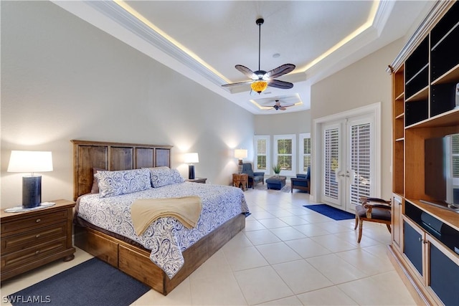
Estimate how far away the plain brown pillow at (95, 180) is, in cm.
287.3
